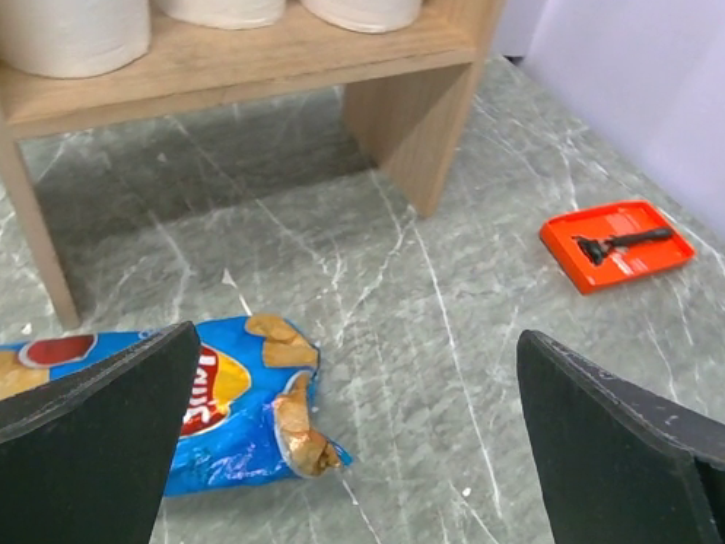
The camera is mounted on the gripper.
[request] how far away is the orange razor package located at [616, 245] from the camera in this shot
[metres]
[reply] 0.667 metres
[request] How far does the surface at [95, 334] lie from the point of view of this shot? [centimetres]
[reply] 47.1 centimetres
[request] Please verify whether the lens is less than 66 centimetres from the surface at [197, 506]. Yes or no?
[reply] Yes
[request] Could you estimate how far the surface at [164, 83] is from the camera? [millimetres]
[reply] 395 millimetres
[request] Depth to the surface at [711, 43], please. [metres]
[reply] 0.716 metres
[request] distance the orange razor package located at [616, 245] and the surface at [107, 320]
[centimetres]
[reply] 55.5 centimetres
